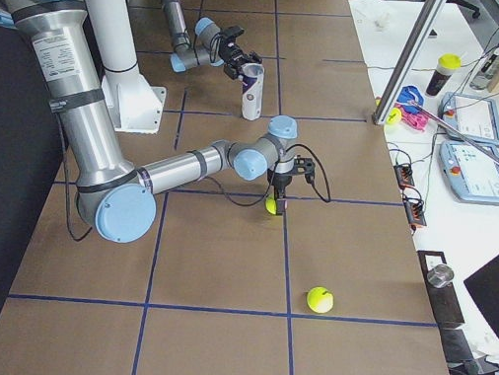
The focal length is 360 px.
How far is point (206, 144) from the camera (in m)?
1.377
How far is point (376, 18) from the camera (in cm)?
209.6
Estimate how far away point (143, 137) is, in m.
1.398
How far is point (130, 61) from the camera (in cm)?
125.5
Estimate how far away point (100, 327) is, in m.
0.991
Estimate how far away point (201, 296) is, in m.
1.040
